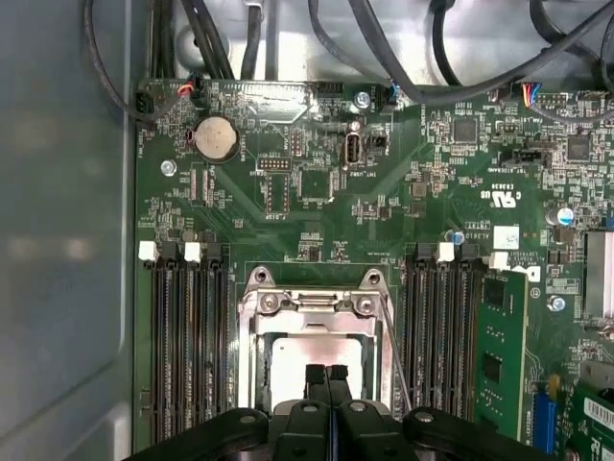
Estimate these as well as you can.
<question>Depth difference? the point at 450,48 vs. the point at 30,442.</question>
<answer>8.1 cm</answer>
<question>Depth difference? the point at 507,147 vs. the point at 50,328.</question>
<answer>6.1 cm</answer>
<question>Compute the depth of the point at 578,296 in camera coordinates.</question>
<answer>19.1 cm</answer>
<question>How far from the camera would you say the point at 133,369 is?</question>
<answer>18.7 cm</answer>
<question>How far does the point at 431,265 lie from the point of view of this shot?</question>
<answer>18.4 cm</answer>
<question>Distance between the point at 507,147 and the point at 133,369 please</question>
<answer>21.6 cm</answer>
